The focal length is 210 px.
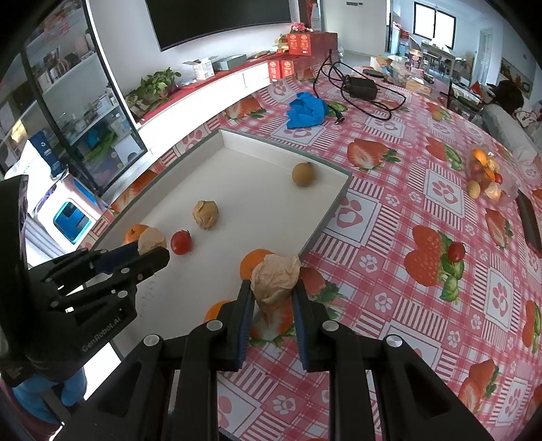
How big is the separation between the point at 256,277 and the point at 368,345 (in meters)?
0.06

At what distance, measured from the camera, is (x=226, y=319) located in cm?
8.3

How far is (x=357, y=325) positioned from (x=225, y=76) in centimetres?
198.1

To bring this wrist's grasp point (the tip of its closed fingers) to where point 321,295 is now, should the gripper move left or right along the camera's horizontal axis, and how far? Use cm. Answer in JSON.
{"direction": "right", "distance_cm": 4.2}

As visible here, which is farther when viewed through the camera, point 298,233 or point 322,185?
point 322,185

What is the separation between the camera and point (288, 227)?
215 mm

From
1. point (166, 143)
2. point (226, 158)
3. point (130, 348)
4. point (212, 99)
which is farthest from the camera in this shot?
point (212, 99)

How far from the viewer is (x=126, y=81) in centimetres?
96.6

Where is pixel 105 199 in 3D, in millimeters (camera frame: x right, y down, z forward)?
(-1190, -226, 1113)

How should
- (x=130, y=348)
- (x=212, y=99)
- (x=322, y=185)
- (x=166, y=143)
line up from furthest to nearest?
(x=212, y=99)
(x=166, y=143)
(x=322, y=185)
(x=130, y=348)

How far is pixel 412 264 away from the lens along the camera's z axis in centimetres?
18.0

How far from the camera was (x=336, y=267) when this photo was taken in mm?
189

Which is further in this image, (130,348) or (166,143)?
(166,143)

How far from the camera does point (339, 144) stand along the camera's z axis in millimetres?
289

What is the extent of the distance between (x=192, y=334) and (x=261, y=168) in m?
0.23

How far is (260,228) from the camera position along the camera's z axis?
21.8cm

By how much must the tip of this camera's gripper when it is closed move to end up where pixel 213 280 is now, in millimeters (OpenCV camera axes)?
(-59, 11, 62)

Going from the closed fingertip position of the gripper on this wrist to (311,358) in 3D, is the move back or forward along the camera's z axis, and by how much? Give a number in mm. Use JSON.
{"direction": "back", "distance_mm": 66}

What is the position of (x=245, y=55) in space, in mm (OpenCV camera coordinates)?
(-277, -1740, 1514)

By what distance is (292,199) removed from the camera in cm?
23.5

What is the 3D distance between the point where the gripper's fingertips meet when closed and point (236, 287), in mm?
68

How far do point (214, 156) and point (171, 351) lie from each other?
286 millimetres

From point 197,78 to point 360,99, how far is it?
5.565ft

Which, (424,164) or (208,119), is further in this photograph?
(208,119)

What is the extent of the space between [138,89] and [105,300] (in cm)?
174.7

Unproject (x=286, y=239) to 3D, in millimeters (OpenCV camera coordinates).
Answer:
(13, 8, 208)

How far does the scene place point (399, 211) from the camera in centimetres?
21.5
